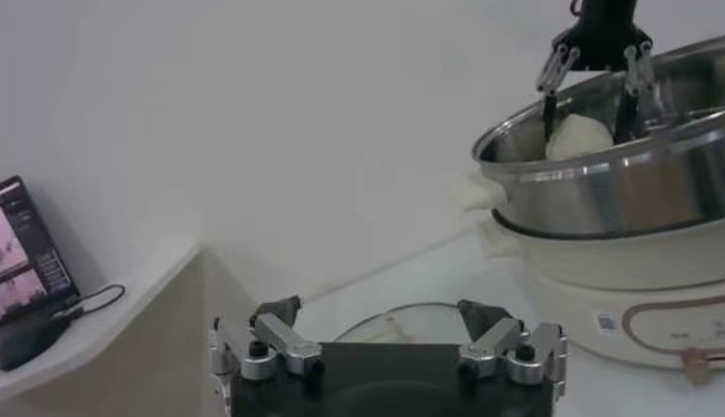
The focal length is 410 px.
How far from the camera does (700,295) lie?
0.318 m

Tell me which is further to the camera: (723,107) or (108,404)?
(108,404)

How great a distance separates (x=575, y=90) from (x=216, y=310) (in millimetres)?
751

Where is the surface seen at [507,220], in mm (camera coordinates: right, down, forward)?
(152, 13, 423)

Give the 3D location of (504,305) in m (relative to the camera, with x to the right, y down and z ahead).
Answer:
(0.191, 0.131, 0.545)

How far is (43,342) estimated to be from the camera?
0.554m

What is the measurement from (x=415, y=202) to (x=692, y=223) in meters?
0.489

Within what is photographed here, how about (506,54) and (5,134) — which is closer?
(506,54)

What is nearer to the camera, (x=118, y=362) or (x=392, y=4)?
(x=392, y=4)

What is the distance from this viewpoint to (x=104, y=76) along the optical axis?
0.707m

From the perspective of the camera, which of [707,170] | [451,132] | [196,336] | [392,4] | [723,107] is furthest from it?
[196,336]

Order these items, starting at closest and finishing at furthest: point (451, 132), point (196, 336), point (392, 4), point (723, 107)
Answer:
point (723, 107), point (392, 4), point (451, 132), point (196, 336)

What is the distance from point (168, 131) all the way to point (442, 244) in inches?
21.61

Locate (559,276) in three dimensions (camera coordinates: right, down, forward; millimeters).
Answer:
(192, 66, 391)

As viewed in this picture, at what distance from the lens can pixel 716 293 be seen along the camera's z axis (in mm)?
313

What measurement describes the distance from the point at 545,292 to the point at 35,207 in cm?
87.2

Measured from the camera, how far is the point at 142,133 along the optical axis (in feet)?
2.405

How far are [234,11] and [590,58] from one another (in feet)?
1.795

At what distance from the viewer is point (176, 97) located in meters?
0.714

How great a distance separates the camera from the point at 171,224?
782 millimetres

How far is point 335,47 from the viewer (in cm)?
68.3

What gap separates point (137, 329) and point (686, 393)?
90.8cm

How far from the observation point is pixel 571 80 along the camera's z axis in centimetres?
68.8
